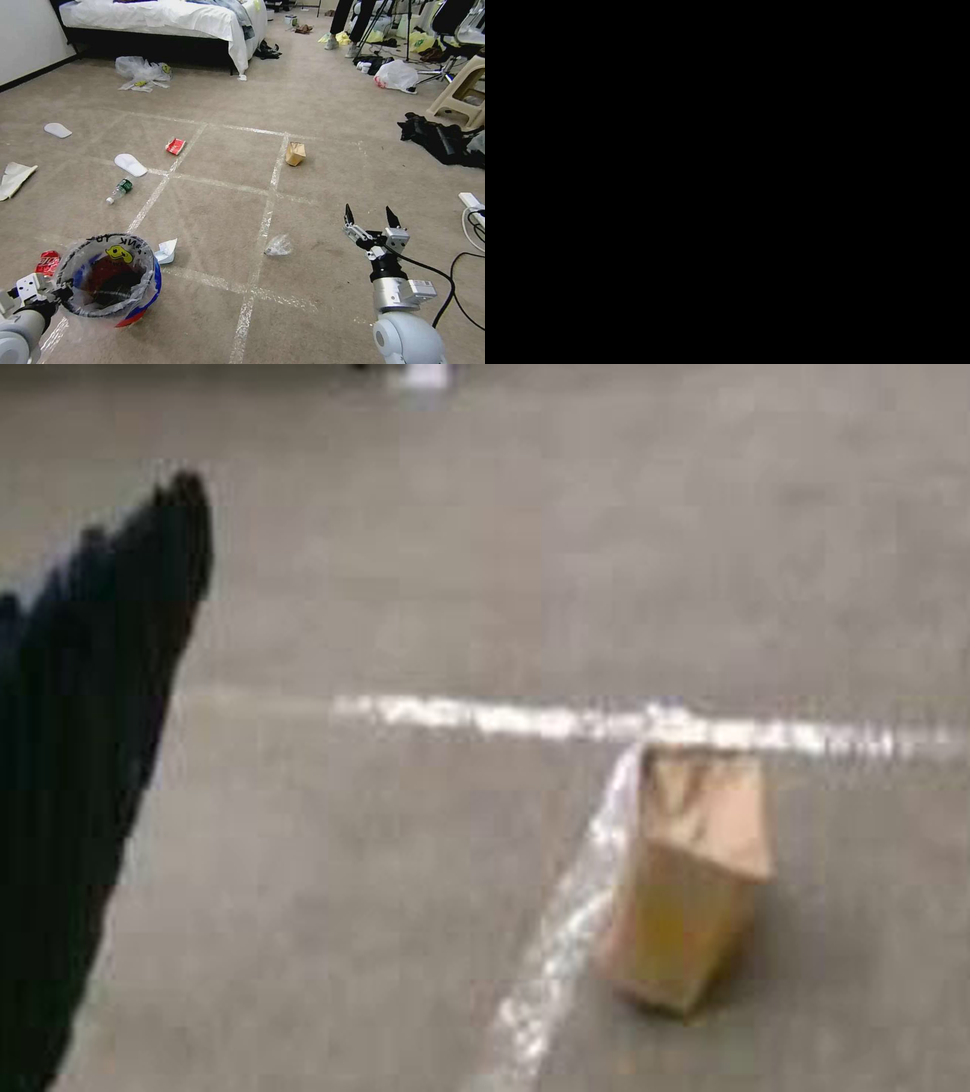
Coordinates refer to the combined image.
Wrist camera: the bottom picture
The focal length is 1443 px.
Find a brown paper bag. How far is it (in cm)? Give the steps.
Pixel: (687, 877)
Edges: (621, 871), (768, 891)
Size in the image = sqrt((768 - 621)**2 + (891 - 871)**2) = 148 px
Real size ~ 9.3 cm
Distance = focal length * real size / size in the image = 1443 * 9.3 / 148 = 90.7 cm
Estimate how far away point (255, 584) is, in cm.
154.9
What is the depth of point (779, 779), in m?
1.163
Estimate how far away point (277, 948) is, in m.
0.992
